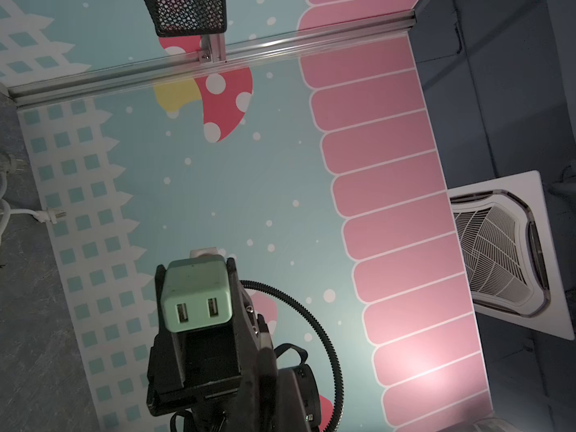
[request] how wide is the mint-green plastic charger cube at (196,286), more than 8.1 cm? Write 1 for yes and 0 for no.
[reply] 0
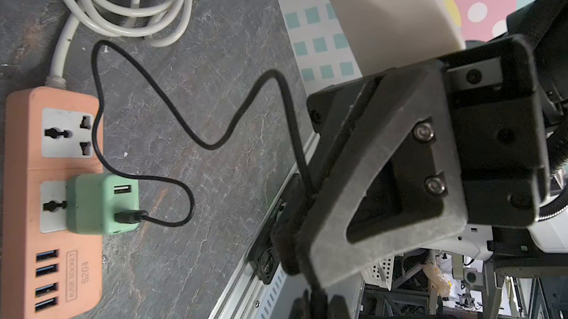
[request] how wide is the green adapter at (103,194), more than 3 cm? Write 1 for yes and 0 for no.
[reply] 1
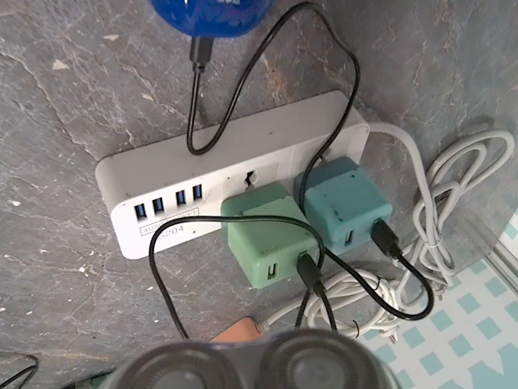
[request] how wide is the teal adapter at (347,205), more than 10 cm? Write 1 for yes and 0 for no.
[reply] 0
